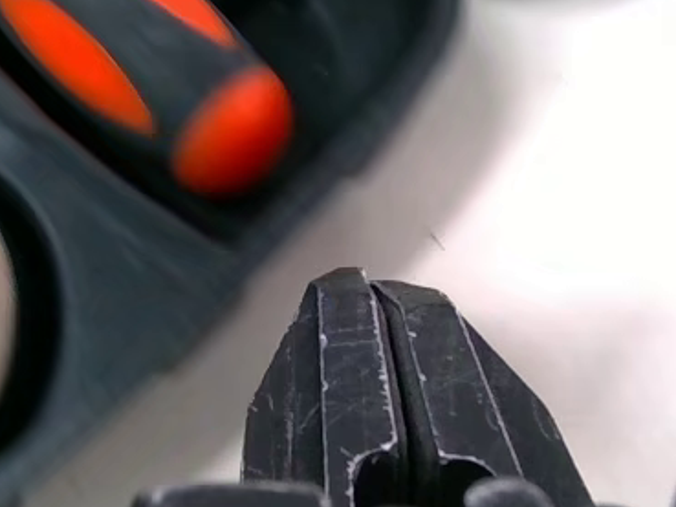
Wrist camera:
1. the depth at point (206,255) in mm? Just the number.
116
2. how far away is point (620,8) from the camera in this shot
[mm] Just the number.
162
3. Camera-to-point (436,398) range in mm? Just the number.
68
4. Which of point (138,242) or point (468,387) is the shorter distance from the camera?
point (468,387)
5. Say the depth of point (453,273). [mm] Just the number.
140
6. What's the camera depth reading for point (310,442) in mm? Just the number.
64
